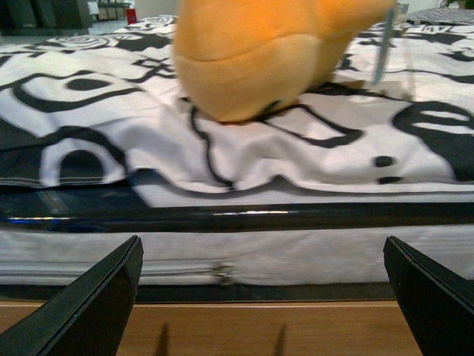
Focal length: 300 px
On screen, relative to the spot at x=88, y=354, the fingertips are higher.
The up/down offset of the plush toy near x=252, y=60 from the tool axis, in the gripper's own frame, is 42 mm up.
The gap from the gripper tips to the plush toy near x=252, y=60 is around 131 mm.
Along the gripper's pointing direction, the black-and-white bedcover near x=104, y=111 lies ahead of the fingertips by 132 mm.
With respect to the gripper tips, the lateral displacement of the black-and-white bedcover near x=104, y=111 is 104 mm left.
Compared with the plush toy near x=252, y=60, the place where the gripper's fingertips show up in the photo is lower.
